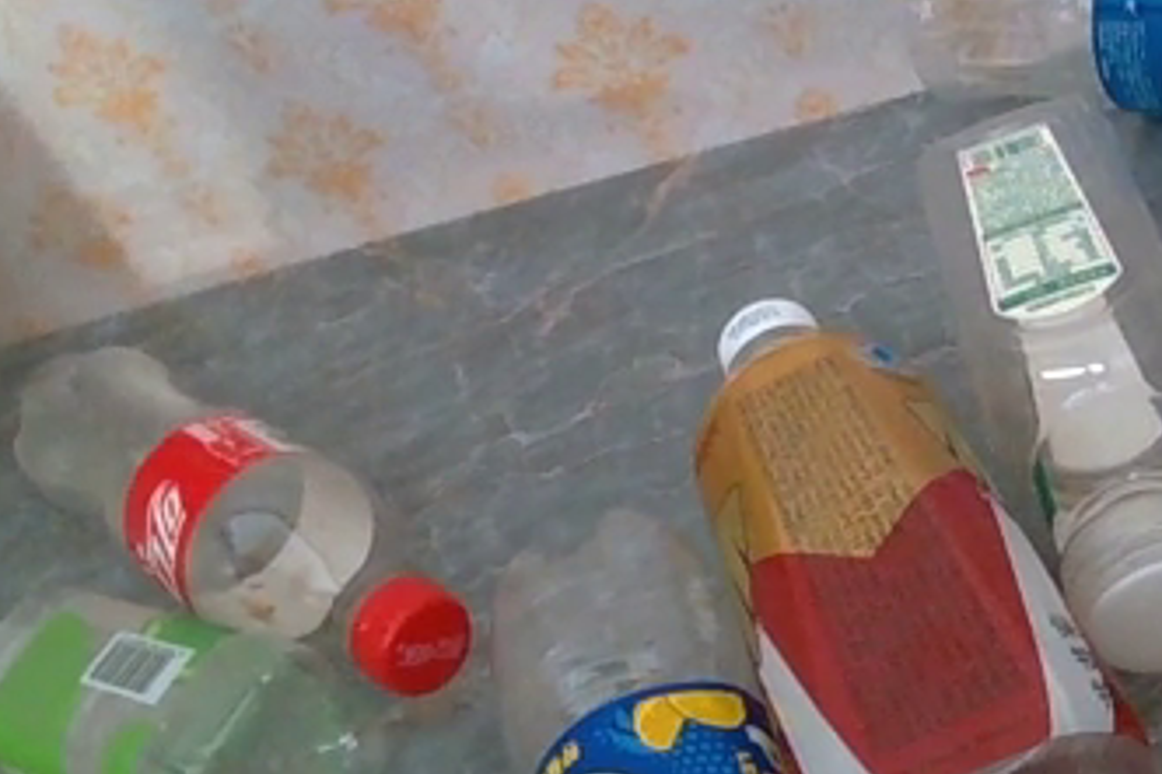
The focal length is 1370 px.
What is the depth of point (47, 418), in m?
0.49
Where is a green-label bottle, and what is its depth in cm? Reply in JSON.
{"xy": [148, 730], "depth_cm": 34.2}
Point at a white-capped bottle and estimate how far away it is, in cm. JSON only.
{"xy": [1097, 397], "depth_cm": 31.3}
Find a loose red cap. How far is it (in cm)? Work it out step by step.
Position in the image: (411, 632)
Endpoints: (348, 635), (470, 635)
Span in pixels = 470 - 348 = 122 px
True span: about 3.2 cm
Depth = focal length * true span / span in pixels = 1370 * 3.2 / 122 = 35.9 cm
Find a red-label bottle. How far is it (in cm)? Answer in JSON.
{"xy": [218, 509], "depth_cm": 39.5}
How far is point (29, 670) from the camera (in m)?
0.38
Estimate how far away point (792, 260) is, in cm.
47.7
